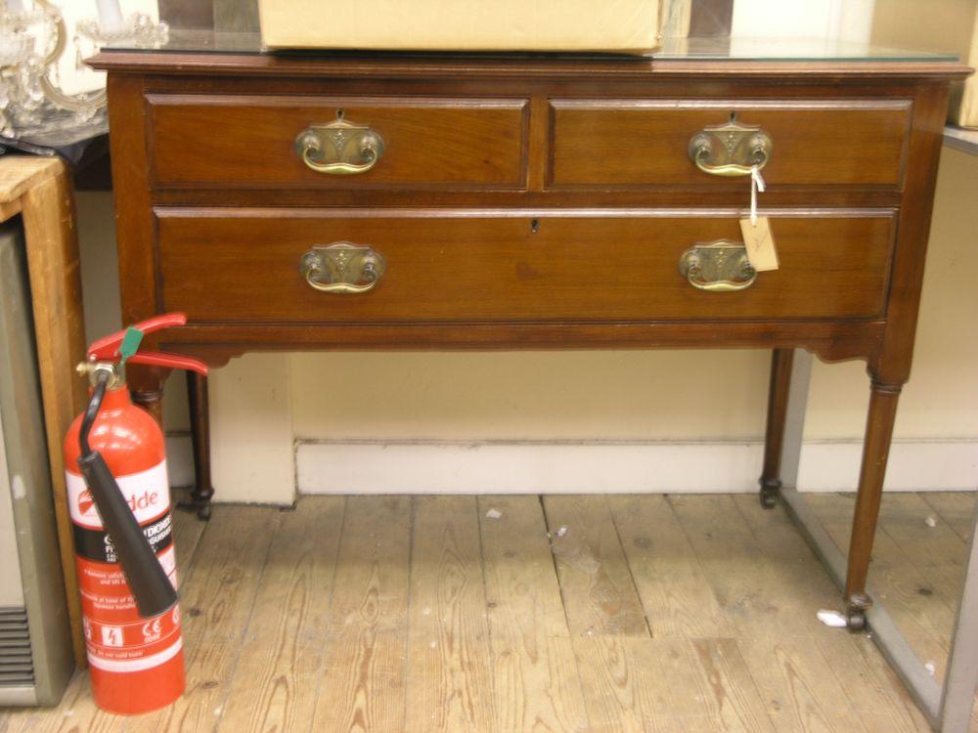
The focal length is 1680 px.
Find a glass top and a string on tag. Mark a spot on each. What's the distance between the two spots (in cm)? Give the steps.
Glass top: at (667, 46), depth ≈ 221.3 cm
String on tag: at (754, 192), depth ≈ 201.4 cm
Difference across the image ≈ 22.9 cm
Depth difference = 221.3 - 201.4 = 19.9 cm
Total distance = √(difference across the image² + depth difference²) = √(22.9² + 19.9²) = 30.3 cm
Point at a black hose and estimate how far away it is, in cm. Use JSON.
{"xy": [123, 520], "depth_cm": 189.0}
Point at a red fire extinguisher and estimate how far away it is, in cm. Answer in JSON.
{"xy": [126, 531], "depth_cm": 189.2}
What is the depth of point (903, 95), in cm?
200.5
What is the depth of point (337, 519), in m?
2.58
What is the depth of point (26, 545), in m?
2.00
